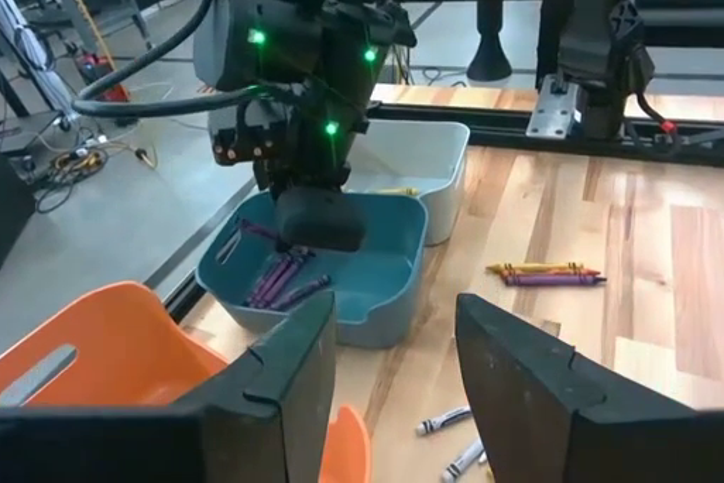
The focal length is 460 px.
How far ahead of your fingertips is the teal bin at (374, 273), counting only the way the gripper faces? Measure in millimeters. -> 343 mm.
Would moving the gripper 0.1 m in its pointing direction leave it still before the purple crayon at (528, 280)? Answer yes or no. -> Yes.
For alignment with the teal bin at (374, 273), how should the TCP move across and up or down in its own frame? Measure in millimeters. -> The gripper should go 9 mm right and 149 mm down.
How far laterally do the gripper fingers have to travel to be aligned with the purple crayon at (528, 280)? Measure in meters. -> That's 0.156 m right.
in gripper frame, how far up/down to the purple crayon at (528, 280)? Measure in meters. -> You'd move 0.138 m down.
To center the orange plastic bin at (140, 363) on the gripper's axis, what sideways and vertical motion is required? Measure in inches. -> You'd move 7.8 in left and 7.3 in down.
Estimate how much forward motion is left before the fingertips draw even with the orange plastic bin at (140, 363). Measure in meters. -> 0.234 m in the pointing direction.
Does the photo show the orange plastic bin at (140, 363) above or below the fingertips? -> The orange plastic bin at (140, 363) appears below the fingertips in the photo.
